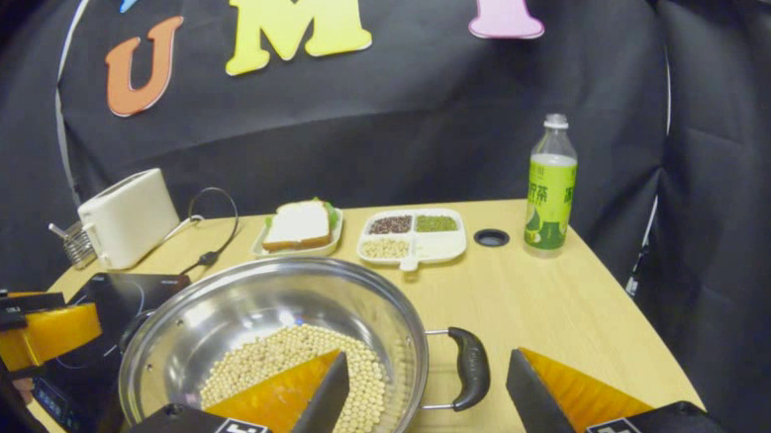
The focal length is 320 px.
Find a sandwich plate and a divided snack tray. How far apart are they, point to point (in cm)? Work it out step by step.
Sandwich plate: at (330, 248), depth ≈ 47.1 cm
Divided snack tray: at (427, 245), depth ≈ 45.6 cm
Difference across the image ≈ 14.8 cm
Depth difference = 47.1 - 45.6 = 1.5 cm
Straight-line distance = √(difference across the image² + depth difference²) = √(14.8² + 1.5²) = 14.9 cm
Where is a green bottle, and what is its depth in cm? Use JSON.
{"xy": [554, 159], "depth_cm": 35.7}
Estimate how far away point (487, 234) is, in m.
0.49
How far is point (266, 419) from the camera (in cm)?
7.9
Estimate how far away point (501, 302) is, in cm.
35.2
